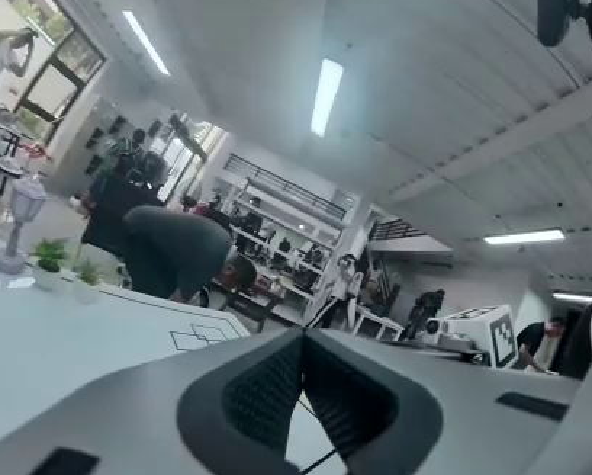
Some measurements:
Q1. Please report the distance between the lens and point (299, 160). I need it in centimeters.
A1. That's 426.8 centimeters.

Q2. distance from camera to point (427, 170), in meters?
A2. Around 2.661 meters.

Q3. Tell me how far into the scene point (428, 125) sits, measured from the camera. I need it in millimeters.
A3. It's roughly 1957 millimeters from the lens.

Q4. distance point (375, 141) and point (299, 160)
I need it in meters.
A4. 1.885 meters

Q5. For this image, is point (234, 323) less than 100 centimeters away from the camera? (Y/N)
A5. Y.

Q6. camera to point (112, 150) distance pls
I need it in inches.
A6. It's roughly 103.4 inches from the lens.

